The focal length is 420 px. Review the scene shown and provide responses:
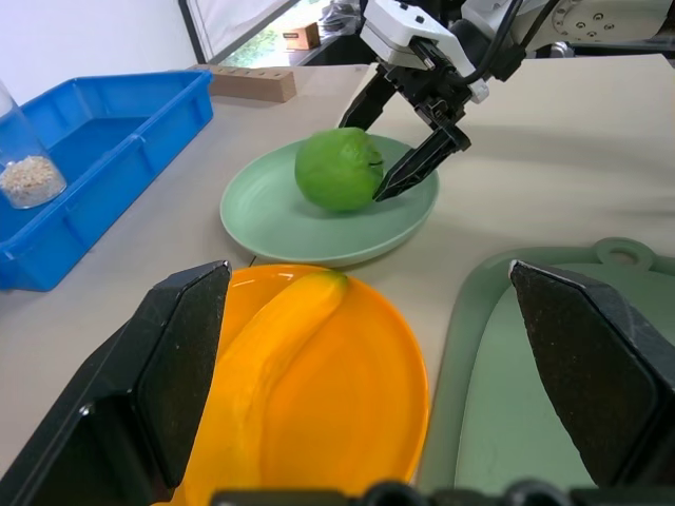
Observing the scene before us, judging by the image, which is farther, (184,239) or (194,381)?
(184,239)

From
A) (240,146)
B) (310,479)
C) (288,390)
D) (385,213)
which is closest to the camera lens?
(310,479)

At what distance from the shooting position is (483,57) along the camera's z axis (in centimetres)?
27.7

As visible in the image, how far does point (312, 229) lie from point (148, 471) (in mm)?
302

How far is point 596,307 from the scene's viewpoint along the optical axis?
7.2 cm

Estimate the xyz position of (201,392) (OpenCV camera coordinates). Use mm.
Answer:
(-26, 27, 81)

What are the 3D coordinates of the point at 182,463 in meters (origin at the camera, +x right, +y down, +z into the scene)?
(-0.026, 0.036, 0.072)

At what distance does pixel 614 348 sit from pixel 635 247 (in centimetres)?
28.9

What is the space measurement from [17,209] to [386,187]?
1.413ft

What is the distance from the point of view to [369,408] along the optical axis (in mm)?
235

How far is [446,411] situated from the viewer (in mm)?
229

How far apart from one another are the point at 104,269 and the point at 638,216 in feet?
1.490

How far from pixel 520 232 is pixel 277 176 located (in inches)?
9.40

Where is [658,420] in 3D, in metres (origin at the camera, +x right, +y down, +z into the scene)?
(0.047, 0.024, 0.060)

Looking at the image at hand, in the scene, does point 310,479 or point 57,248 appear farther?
point 57,248

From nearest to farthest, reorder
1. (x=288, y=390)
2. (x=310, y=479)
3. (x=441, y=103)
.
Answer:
(x=310, y=479)
(x=288, y=390)
(x=441, y=103)

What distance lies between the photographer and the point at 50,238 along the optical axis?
0.356m

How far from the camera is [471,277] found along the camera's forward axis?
29.9 centimetres

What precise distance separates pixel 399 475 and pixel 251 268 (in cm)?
17.1

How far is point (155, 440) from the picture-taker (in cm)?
6.4

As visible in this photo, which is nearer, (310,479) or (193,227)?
(310,479)

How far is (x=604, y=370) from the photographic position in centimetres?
6.9

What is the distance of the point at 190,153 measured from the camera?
52.7cm
